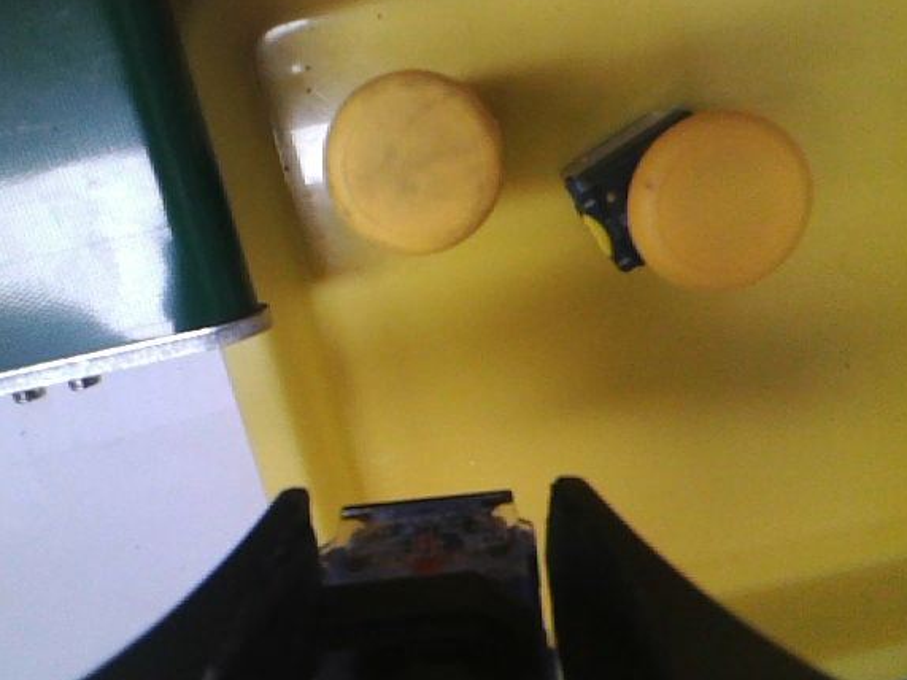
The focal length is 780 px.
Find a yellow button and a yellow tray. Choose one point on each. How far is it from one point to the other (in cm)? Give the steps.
Yellow button: pixel (721, 188), depth ≈ 16.7 cm
Yellow tray: pixel (753, 423), depth ≈ 26.2 cm
Gap across the image ≈ 7.6 cm
Depth gap = 26.2 − 16.7 = 9.5 cm
Distance = √(gap across the image² + depth gap²) = √(7.6² + 9.5²) = 12.2 cm
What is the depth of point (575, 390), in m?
0.257
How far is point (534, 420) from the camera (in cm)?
25.9
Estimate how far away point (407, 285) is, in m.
0.247
